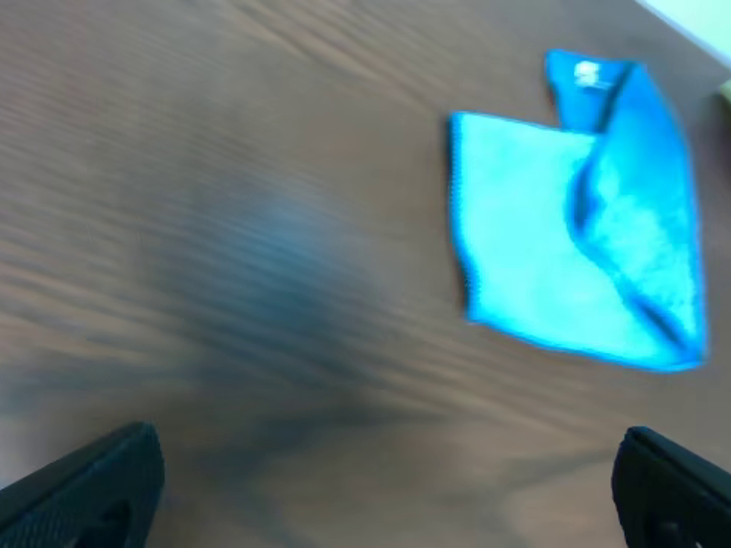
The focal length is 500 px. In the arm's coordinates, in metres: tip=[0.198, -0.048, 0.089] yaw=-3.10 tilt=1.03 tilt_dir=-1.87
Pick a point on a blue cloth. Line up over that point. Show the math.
Blue cloth: at (573, 215)
Spot straight below the gripper: (240, 486)
Offset right in the picture ≈ 0.178 m
Offset up in the picture ≈ 0.164 m
Picture right, in the arm's axes = (cos(yaw), sin(yaw)) = (cos(-3.10), sin(-3.10)) = (-0.999, -0.042)
Picture up, in the arm's axes = (-sin(yaw), cos(yaw)) = (0.042, -0.999)
Move = offset right × picture right + offset up × picture up = 0.178 × (-0.999, -0.042) + 0.164 × (0.042, -0.999) = (-0.171, -0.171) m
Target = tip + move = (0.198, -0.048) + (-0.171, -0.171) = (0.027, -0.219) m
Length of the move = √((-0.171)² + (-0.171)²) = 0.242 m
Lined up before moving (within 0.02 m)? 0.242 ≥ 0.02, so no
